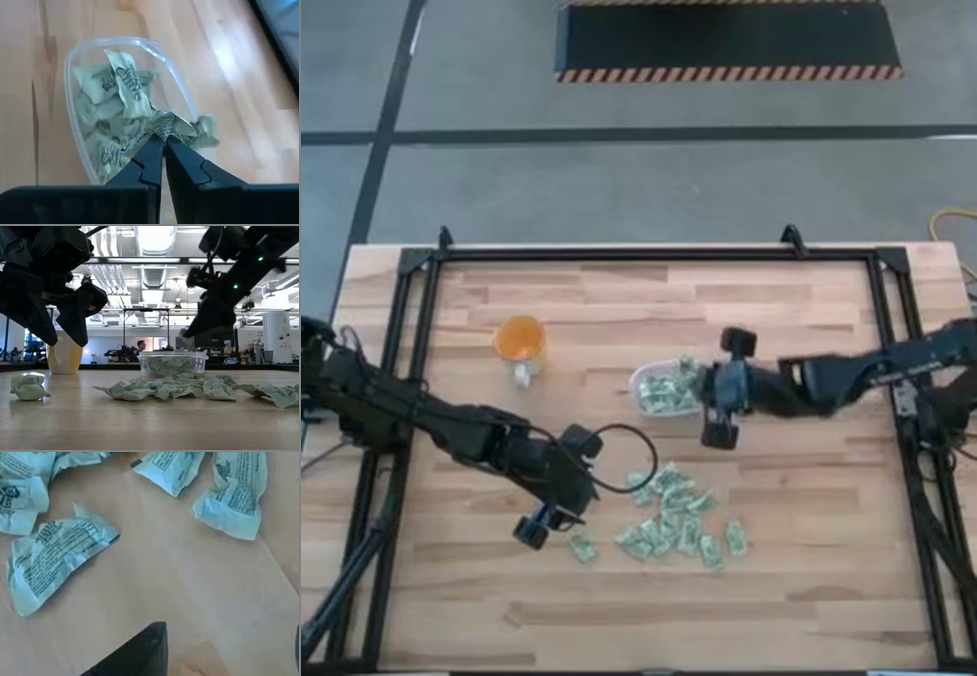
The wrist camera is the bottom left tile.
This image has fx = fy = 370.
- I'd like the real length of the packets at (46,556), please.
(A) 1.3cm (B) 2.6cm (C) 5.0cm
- C
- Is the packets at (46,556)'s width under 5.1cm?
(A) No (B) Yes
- B
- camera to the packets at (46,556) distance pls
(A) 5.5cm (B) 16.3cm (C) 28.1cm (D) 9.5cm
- B
